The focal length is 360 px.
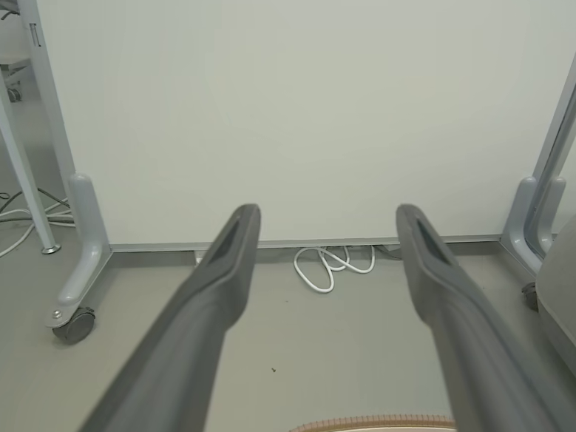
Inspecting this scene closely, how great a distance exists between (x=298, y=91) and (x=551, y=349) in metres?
0.693

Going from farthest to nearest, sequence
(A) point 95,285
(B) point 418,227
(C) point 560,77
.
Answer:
(A) point 95,285
(C) point 560,77
(B) point 418,227

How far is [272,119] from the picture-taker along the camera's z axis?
0.669 m

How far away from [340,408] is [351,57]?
1.917 ft

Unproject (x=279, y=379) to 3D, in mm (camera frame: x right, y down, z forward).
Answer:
(-11, 272, 625)

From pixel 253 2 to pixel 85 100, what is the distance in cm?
33.3

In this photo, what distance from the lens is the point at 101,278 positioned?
84.4 cm

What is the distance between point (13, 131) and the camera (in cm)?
80.6

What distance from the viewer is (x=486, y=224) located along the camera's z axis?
2.655ft

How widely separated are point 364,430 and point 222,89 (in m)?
0.556

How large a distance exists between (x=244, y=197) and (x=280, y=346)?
29.6 centimetres

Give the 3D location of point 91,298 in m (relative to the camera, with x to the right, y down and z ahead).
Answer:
(-0.392, 0.165, 0.792)

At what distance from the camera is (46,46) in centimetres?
60.4

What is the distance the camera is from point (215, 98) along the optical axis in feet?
2.129

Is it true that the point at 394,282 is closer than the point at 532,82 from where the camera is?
No

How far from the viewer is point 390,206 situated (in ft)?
2.534

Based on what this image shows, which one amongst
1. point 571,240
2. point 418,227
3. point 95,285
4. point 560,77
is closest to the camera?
point 418,227

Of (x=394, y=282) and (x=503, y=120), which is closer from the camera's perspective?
(x=503, y=120)

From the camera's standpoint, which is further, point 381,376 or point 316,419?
point 381,376

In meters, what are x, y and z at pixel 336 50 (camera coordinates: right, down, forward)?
(0.083, -0.288, 0.603)

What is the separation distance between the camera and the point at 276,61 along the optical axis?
0.614m

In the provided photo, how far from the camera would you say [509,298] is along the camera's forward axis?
2.469 feet

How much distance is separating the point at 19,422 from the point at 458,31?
937 millimetres
